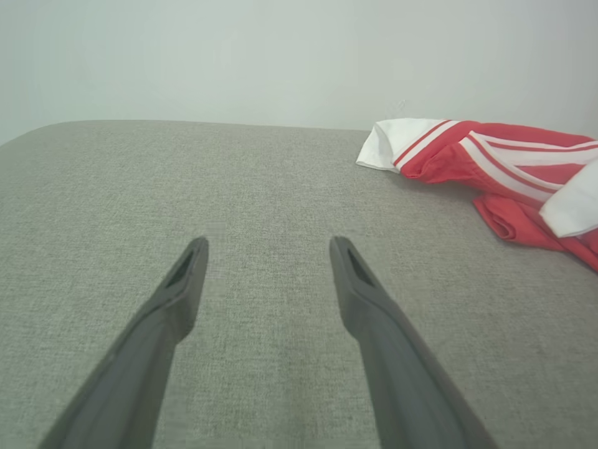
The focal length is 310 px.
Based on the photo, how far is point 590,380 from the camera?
0.556 ft

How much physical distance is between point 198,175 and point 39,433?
215 mm

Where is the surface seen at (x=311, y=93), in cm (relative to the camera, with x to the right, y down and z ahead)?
(2.2, -24.4, 57.4)

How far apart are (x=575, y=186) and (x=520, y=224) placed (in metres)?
0.050

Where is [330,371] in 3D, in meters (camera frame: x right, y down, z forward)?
(0.016, 0.077, 0.154)

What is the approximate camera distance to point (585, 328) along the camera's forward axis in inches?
7.62

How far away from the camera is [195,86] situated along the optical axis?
21.43 inches

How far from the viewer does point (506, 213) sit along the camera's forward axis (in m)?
0.248

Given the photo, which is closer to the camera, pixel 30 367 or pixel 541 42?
pixel 30 367

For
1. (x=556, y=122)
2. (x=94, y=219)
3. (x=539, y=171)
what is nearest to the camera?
(x=94, y=219)

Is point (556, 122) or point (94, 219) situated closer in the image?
point (94, 219)

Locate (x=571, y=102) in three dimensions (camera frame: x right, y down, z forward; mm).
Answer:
(536, -240, 628)

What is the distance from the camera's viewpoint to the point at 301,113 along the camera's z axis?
592mm

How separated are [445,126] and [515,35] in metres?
0.438

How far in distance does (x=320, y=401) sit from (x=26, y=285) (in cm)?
18.9

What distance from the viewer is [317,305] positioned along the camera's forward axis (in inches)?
7.11

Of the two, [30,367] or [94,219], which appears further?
[94,219]

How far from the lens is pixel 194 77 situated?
1.756 ft

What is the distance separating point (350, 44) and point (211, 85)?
0.255 metres

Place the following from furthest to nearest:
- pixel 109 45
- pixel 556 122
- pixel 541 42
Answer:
pixel 556 122, pixel 541 42, pixel 109 45

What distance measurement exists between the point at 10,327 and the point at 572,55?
0.873m

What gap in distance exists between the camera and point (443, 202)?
0.905ft

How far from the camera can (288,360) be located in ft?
0.510
